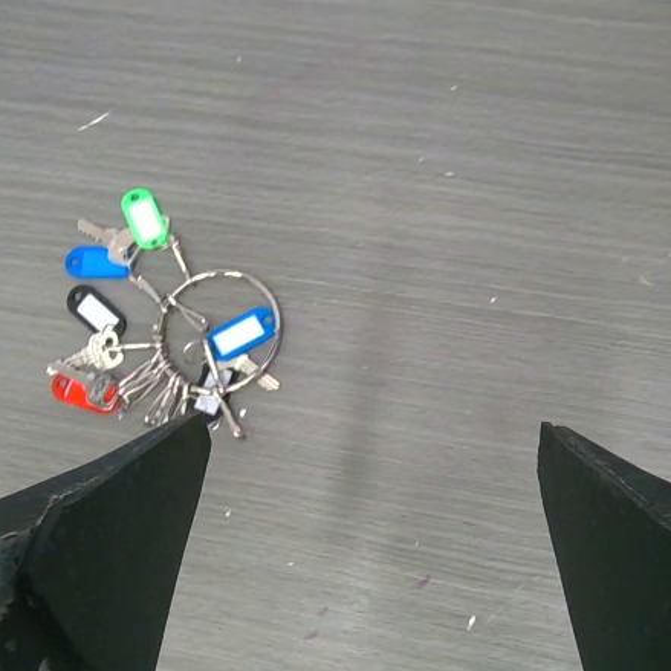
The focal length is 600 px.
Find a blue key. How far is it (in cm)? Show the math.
Pixel: (249, 329)
Opposite edges: (213, 348), (273, 319)
Span in the image = √((273 − 213)² + (348 − 319)²) = 67 px
True span ≈ 4.2 cm
Distance from the camera = focal length × true span / span in the image = 600 × 4.2 / 67 = 37.6 cm
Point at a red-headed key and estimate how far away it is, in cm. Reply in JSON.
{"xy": [69, 390], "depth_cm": 38.6}
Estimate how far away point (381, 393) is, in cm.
37.3
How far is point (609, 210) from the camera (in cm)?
38.5
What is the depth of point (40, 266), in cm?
40.5
